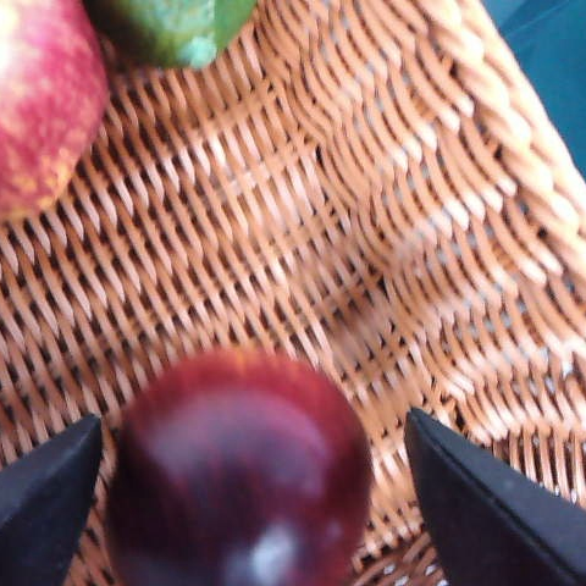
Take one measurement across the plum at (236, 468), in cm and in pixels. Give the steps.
True size ≈ 5.4 cm
Edges: (116, 468), (370, 468)
Size in pixels = 370 - 116 = 254 px
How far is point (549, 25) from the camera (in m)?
0.189
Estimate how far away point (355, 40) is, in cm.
14.1
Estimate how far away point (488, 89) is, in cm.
12.0
